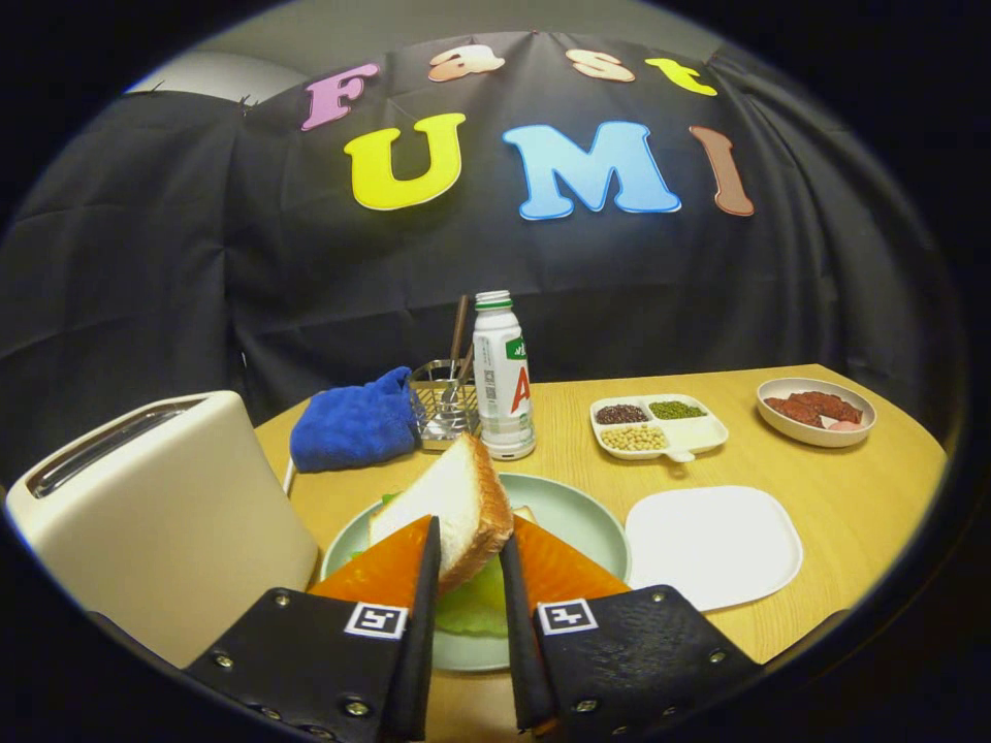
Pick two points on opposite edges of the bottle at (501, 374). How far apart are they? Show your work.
Real size ~ 5.6 cm
Edge pixels: (475, 378), (527, 372)
Apparent size = sqrt((527 - 475)**2 + (378 - 372)**2) = 52 px
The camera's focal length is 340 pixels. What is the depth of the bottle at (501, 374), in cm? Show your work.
Distance from the camera = focal length * real size / apparent size = 340 * 5.6 / 52 = 36.6 cm
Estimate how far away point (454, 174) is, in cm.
61.3
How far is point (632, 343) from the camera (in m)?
0.65
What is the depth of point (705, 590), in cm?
13.6
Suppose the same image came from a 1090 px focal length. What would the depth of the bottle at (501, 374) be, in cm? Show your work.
Distance from the camera = focal length * real size / apparent size = 1090 * 5.6 / 52 = 117.4 cm
